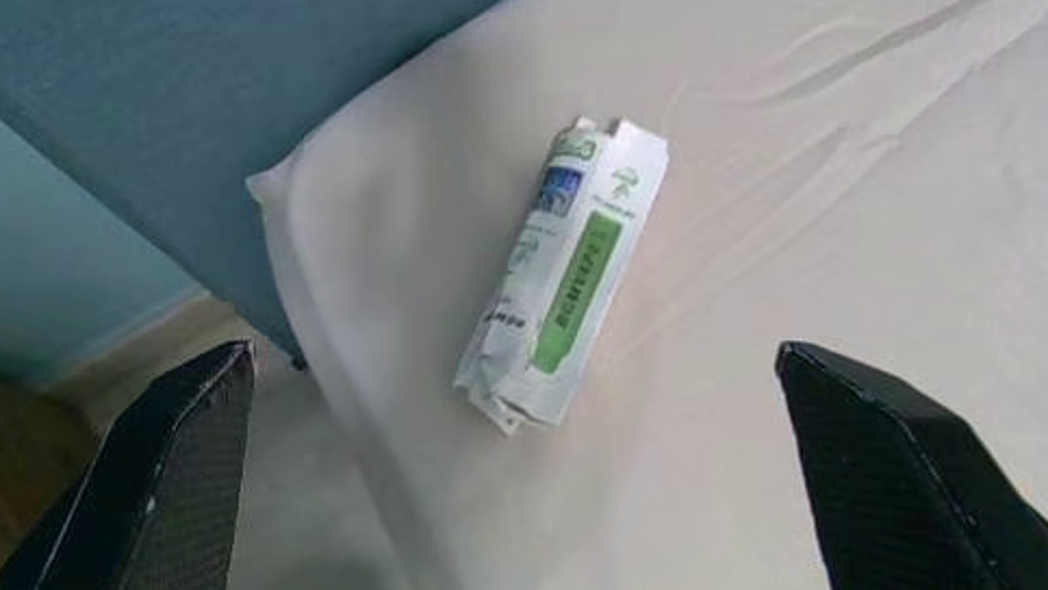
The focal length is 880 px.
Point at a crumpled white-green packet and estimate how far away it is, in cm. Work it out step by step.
Pixel: (560, 272)
Edges: (497, 425), (627, 121)
Span in pixels = sqrt((627 - 497)**2 + (425 - 121)**2) = 331 px
Real span ~ 14.1 cm
Distance = focal length * real span / span in pixels = 880 * 14.1 / 331 = 37.5 cm
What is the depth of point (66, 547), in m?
0.070
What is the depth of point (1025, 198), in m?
0.351
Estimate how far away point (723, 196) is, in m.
0.369
